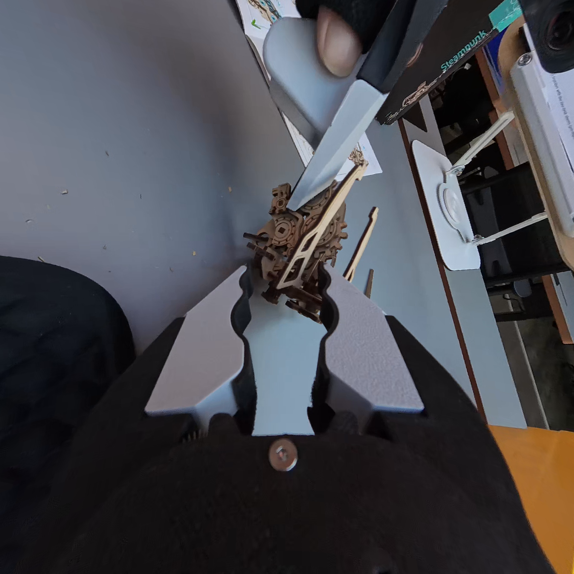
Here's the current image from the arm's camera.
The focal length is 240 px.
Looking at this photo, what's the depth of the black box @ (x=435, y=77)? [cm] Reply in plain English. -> Measured from the camera, the black box @ (x=435, y=77) is 28.0 cm away.
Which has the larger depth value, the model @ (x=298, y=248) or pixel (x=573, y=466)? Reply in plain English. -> Comparing the model @ (x=298, y=248) with pixel (x=573, y=466), the object at greater depth is pixel (x=573, y=466).
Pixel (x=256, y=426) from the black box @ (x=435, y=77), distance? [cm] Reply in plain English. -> Straight-line distance, pixel (x=256, y=426) to the black box @ (x=435, y=77): 40.4 cm.
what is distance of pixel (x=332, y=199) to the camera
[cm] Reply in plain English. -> Measured from the camera, pixel (x=332, y=199) is 12.3 cm away.
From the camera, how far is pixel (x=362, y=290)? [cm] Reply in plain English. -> The camera is separated from pixel (x=362, y=290) by 24.5 cm.
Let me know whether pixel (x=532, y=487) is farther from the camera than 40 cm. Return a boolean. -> False
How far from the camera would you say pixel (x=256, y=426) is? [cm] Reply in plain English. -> The depth of pixel (x=256, y=426) is 15.5 cm.
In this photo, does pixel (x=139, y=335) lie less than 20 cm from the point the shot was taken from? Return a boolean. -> True
